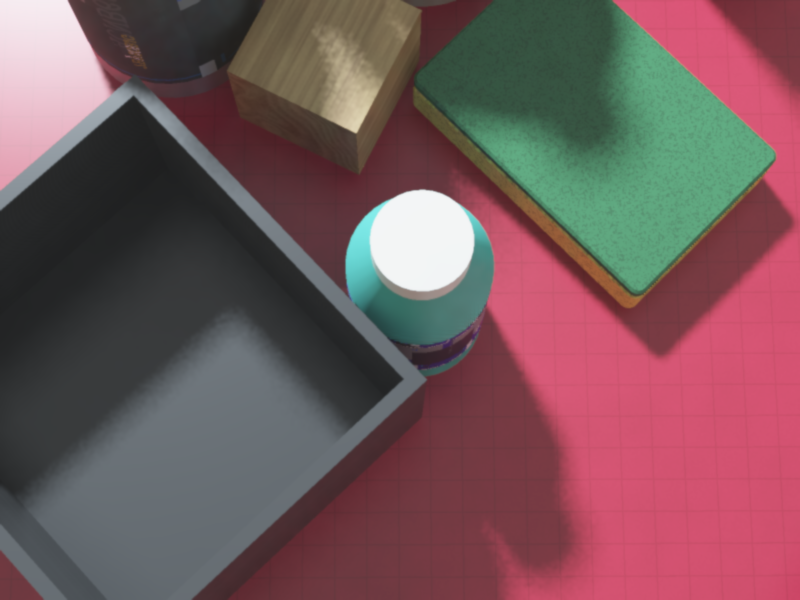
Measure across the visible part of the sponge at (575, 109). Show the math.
Actual size ≈ 11.0 cm
Edge pixels: (477, 15), (705, 234)
Size in pixels = √((705 - 477)² + (234 - 15)²) = 316 px
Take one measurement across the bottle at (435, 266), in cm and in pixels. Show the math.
Actual size ≈ 4.5 cm
Edge pixels: (375, 324), (480, 224)
Size in pixels = √((480 - 375)² + (324 - 224)²) = 145 px
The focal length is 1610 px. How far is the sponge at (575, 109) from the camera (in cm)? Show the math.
Depth = focal length × actual size / size in pixels = 1610 × 11.0 / 316 = 56.0 cm
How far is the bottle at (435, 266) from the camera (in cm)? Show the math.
Depth = focal length × actual size / size in pixels = 1610 × 4.5 / 145 = 50.0 cm
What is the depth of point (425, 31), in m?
0.59
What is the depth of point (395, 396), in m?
0.48
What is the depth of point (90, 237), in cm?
57.1
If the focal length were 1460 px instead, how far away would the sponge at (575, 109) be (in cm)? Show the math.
Depth = focal length × actual size / size in pixels = 1460 × 11.0 / 316 = 50.8 cm
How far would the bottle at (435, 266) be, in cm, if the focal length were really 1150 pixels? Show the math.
Depth = focal length × actual size / size in pixels = 1150 × 4.5 / 145 = 35.7 cm
